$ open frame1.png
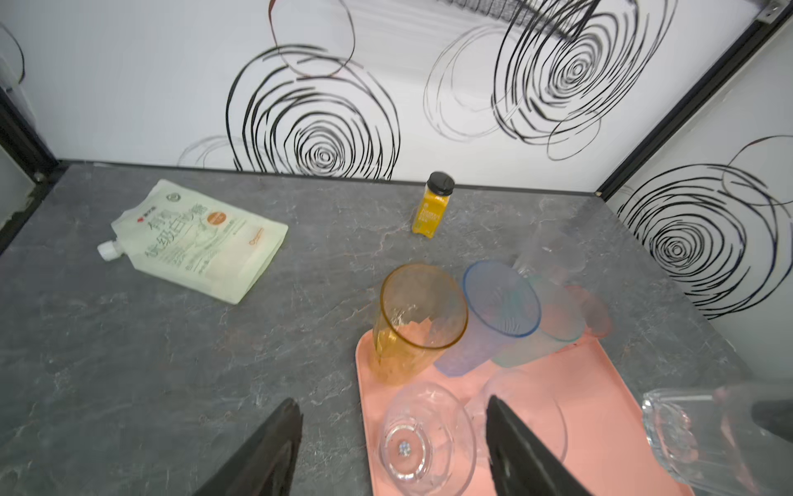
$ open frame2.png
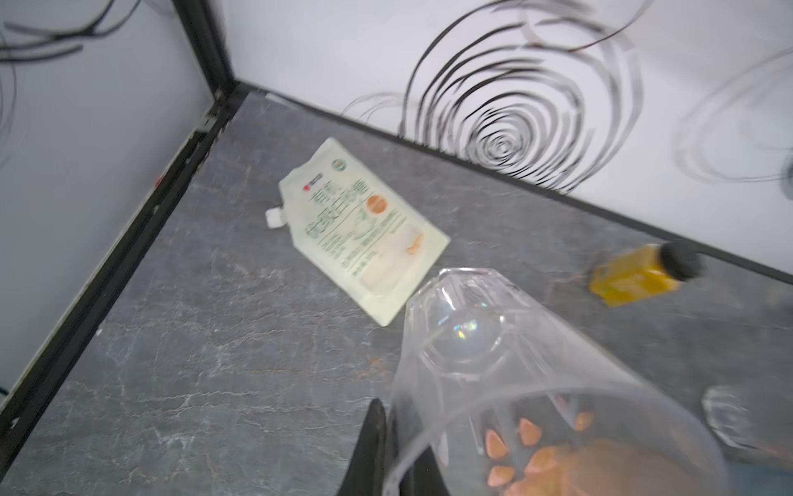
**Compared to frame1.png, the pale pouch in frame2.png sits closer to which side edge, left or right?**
right

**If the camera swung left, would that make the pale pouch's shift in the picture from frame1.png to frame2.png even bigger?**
yes

